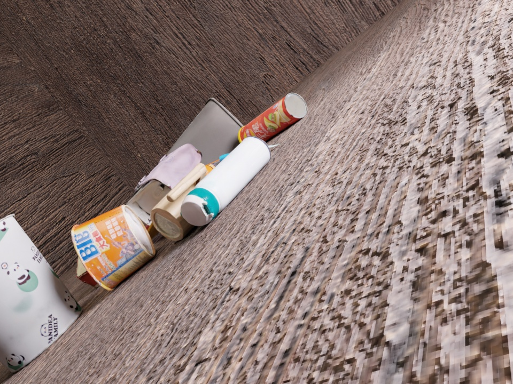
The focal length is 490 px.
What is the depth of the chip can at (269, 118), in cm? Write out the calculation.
Edges: (239, 142), (302, 97)
Physical size parallel to the image plane: about 20.4 cm
Apparent size = sqrt((302 - 239)^2 + (142 - 97)^2) = 77 px
Depth = focal length * physical size / apparent size = 490 * 20.4 / 77 = 129.8 cm
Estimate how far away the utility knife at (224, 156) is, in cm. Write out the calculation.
Edges: (218, 158), (279, 144)
Physical size parallel to the image plane: about 14.7 cm
Apparent size = sqrt((279 - 218)^2 + (158 - 144)^2) = 63 px
Depth = focal length * physical size / apparent size = 490 * 14.7 / 63 = 114.3 cm
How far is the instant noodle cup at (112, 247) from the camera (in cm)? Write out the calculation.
Edges: (77, 272), (152, 239)
Physical size parallel to the image plane: about 16.1 cm
Apparent size = sqrt((152 - 77)^2 + (272 - 239)^2) = 82 px
Depth = focal length * physical size / apparent size = 490 * 16.1 / 82 = 96.2 cm
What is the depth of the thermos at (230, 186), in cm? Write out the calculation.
Edges: (186, 220), (265, 142)
Physical size parallel to the image plane: about 20.4 cm
Apparent size = sqrt((265 - 186)^2 + (220 - 142)^2) = 111 px
Depth = focal length * physical size / apparent size = 490 * 20.4 / 111 = 90.1 cm
